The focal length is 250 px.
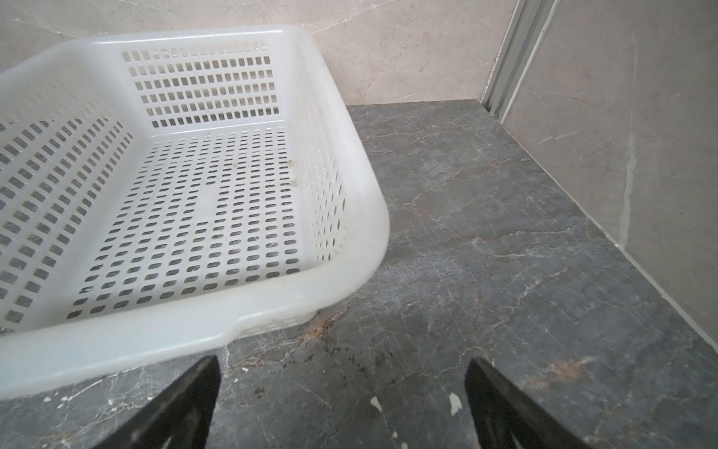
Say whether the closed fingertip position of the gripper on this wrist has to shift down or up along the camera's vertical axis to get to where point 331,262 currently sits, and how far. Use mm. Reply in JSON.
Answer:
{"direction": "up", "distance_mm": 37}

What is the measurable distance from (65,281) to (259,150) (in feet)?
0.692

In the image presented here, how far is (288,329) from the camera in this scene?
177mm

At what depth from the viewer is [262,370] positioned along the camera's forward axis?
0.161 meters

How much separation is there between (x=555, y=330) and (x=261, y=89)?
1.283ft

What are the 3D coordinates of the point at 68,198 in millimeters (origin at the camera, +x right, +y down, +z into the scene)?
(-246, -23, 223)

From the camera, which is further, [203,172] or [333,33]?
[333,33]

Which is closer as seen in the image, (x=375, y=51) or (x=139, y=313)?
(x=139, y=313)

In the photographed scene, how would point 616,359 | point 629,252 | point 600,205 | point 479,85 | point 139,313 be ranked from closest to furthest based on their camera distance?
point 139,313 < point 616,359 < point 629,252 < point 600,205 < point 479,85

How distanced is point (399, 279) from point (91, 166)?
31.3 cm

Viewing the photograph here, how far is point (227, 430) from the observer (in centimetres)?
14.2

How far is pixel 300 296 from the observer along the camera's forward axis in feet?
0.309

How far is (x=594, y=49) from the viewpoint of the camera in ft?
0.953

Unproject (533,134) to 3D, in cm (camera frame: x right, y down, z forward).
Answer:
(27.2, -12.3, 36.3)

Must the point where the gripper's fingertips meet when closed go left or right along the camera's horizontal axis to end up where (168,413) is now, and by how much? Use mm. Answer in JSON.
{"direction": "left", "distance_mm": 46}

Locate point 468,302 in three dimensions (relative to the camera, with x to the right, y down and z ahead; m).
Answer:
(0.092, 0.054, 0.188)

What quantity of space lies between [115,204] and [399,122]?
0.353m

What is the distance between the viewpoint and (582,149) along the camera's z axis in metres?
0.298

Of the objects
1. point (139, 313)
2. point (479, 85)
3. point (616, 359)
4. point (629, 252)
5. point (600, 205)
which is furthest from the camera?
point (479, 85)

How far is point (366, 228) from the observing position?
112mm

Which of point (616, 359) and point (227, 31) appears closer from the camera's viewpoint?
point (616, 359)

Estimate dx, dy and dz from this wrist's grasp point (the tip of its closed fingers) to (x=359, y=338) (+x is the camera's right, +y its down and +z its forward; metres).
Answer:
(0.009, 0.021, 0.077)

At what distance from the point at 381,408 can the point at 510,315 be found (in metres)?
0.111

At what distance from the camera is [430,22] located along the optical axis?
338 millimetres

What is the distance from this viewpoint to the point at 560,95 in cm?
32.6

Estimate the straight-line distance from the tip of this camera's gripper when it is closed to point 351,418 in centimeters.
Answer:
7.3

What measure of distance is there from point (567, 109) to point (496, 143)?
0.306 feet
